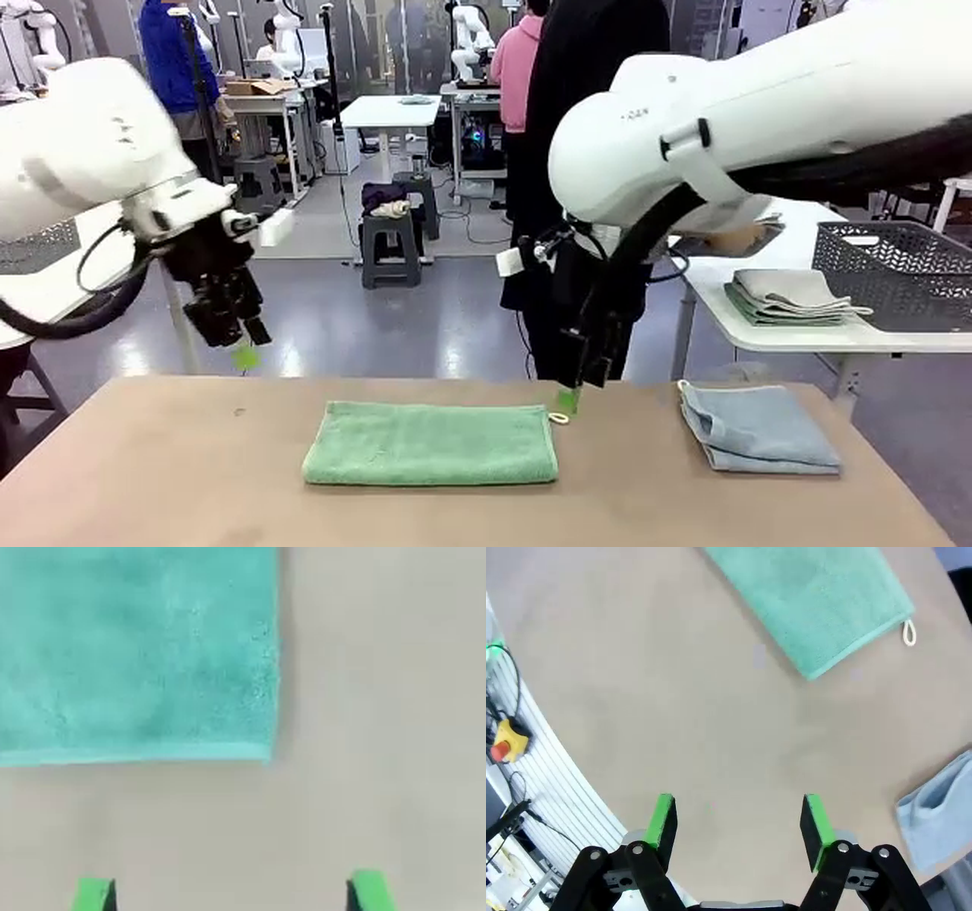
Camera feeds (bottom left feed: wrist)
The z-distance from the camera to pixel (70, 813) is 0.327 meters.
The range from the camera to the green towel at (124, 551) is 0.339 meters.
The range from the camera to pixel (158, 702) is 0.334 meters.
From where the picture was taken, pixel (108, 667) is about 0.334 meters away.
